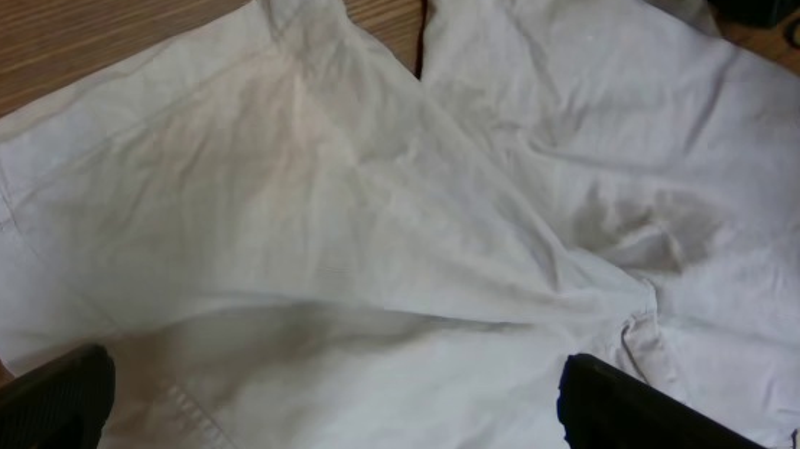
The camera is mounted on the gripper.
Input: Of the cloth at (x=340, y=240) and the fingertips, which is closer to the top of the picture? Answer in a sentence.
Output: The cloth at (x=340, y=240) is nearer the top of the picture than the fingertips.
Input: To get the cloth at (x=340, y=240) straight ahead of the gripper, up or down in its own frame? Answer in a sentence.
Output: Go down.
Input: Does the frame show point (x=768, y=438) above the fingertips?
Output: No.
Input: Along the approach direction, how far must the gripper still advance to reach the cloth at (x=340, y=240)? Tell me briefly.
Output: Approx. 17.5 cm.
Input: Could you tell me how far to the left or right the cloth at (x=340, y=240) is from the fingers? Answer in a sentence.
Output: That's 0.1 cm right.
